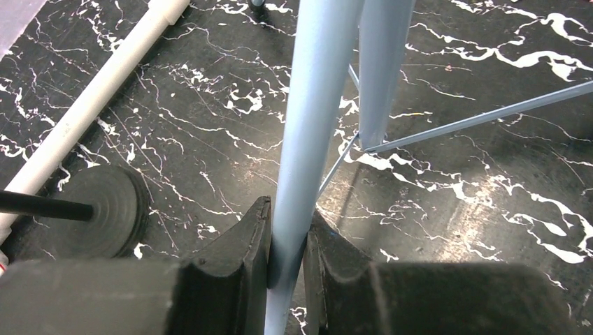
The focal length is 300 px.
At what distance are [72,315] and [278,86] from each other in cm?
30.5

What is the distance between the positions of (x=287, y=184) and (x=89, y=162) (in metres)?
0.342

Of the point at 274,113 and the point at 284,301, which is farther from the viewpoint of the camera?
the point at 274,113

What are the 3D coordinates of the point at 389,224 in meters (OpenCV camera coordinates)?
(0.084, 0.046, 0.259)

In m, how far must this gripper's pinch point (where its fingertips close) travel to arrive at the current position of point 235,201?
0.154

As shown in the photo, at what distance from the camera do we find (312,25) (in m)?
0.071

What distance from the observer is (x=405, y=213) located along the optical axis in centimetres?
25.8

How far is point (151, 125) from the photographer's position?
13.34 inches

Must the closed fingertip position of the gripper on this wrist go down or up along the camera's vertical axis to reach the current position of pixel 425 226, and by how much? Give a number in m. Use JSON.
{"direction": "down", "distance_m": 0.029}

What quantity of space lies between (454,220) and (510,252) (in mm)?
45

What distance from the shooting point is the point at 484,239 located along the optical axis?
241 millimetres

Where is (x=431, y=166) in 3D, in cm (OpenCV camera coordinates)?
(12.3, -0.3, 26.4)

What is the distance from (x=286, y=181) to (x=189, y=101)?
279mm

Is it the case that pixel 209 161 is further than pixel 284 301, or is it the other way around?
pixel 209 161

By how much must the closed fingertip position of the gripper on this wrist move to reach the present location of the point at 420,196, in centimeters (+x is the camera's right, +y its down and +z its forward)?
(11.4, 0.5, 11.0)

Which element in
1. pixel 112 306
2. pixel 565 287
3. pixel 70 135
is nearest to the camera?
pixel 112 306

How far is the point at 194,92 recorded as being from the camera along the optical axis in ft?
1.110

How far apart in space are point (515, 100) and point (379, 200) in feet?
0.489

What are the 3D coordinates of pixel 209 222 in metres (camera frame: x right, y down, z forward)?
(-0.079, 0.051, 0.294)

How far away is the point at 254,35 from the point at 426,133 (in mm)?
213

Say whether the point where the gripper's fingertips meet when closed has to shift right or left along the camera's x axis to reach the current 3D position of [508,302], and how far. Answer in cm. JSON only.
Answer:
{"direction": "right", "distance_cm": 2.5}

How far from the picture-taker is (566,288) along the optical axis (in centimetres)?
22.1

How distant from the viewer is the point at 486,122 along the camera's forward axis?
26.3 centimetres

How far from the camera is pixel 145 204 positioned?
0.312 metres

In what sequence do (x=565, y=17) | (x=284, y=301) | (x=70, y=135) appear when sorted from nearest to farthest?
(x=284, y=301) → (x=565, y=17) → (x=70, y=135)

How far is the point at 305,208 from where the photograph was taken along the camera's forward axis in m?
0.098
